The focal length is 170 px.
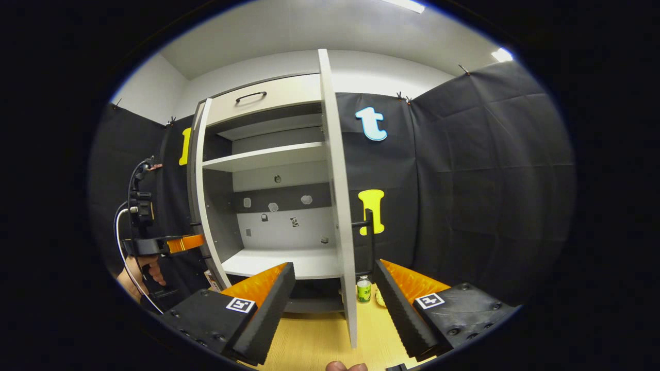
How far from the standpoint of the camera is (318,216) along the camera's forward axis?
30.60 inches

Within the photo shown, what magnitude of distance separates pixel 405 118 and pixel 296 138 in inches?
35.63

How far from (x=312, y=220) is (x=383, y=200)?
20.66 inches

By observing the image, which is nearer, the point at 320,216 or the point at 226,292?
the point at 226,292

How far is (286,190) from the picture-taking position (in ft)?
2.50

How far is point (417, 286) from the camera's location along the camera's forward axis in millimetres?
83

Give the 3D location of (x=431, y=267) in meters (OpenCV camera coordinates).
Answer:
(0.733, 0.643, 0.921)

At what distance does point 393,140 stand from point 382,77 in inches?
29.87

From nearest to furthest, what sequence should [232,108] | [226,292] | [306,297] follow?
[226,292] → [232,108] → [306,297]

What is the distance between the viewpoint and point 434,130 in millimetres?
914

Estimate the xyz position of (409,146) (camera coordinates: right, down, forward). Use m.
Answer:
(0.582, -0.366, 1.087)

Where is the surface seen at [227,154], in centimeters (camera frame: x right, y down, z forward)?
(-50.2, -19.5, 67.3)

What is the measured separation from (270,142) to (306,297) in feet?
2.71

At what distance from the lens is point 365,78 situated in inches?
43.18

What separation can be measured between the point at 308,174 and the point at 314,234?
33.3 centimetres

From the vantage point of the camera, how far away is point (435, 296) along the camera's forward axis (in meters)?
0.06

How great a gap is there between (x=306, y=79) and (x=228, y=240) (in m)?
0.82

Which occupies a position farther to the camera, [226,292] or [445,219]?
[445,219]

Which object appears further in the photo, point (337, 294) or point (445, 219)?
point (445, 219)

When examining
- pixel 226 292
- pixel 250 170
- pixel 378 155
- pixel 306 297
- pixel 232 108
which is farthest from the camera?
pixel 378 155

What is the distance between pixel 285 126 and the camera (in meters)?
0.65

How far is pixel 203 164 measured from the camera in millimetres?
457

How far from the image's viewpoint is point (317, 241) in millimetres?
780
